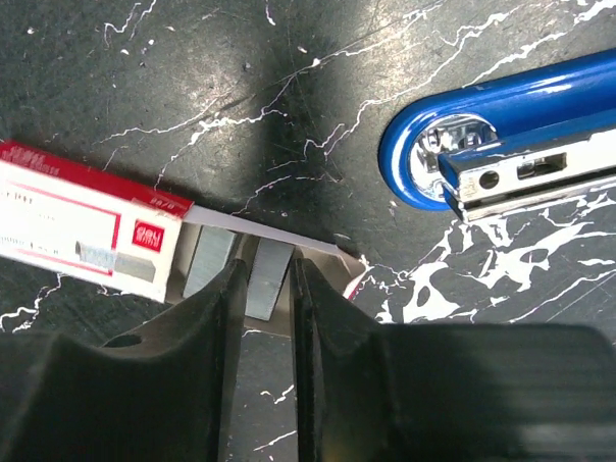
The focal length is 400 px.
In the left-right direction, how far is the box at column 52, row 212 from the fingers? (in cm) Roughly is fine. 7 to the left
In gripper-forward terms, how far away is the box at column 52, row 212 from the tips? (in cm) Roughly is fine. 1
